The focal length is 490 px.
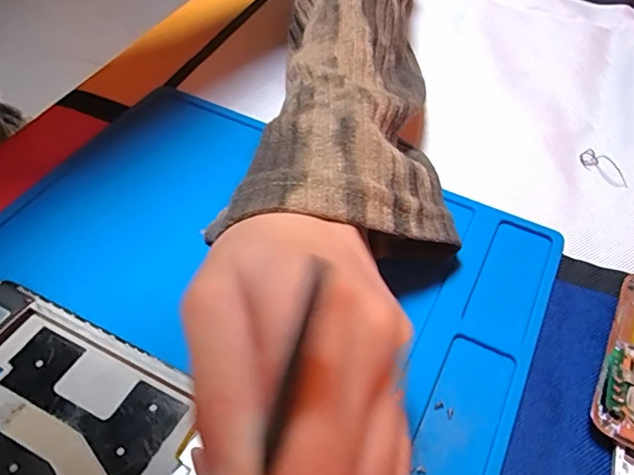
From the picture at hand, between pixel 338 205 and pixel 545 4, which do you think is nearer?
pixel 338 205

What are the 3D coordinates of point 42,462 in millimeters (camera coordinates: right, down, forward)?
(-86, 71, 166)

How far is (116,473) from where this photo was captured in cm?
16.3

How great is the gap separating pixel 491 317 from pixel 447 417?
0.045m

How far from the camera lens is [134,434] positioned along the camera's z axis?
0.556 ft

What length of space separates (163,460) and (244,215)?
0.083 m

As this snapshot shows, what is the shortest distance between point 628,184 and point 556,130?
0.049 m

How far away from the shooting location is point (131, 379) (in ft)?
0.593

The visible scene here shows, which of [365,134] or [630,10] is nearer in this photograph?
[365,134]

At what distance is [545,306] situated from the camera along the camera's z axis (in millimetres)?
190

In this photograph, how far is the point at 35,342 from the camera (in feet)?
0.625

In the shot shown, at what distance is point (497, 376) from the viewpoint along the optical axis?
17.6cm

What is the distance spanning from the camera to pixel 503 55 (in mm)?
299

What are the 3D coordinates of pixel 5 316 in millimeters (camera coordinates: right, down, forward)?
(-113, 29, 194)

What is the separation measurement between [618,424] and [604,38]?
0.273 meters

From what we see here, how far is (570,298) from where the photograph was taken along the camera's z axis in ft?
0.631

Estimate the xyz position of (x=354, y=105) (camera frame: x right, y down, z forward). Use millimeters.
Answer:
(15, -50, 184)

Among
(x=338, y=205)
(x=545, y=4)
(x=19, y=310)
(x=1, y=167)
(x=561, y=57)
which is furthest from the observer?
(x=545, y=4)

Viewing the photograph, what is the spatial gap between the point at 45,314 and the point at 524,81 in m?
0.273

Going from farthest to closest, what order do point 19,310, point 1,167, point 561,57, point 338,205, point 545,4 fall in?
1. point 545,4
2. point 561,57
3. point 1,167
4. point 19,310
5. point 338,205

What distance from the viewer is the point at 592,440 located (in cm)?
16.0

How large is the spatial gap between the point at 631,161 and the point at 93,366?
262mm
